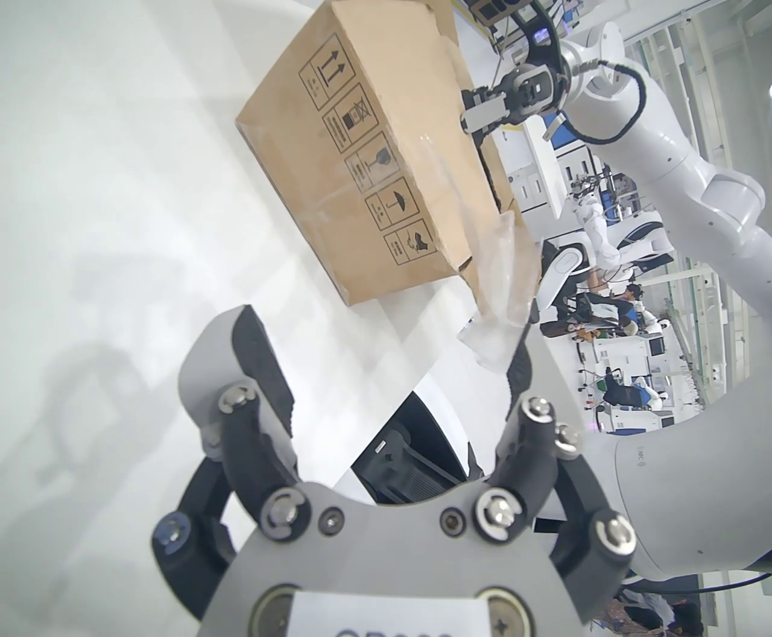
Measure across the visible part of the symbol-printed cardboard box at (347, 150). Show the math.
Physical size ≈ 21.2 cm
Edge pixels: (269, 176), (459, 115)
Size in pixels = √((459 − 269)² + (176 − 115)²) = 200 px
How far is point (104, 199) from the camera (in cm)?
20.2
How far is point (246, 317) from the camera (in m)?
0.101
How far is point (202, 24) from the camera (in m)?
0.279
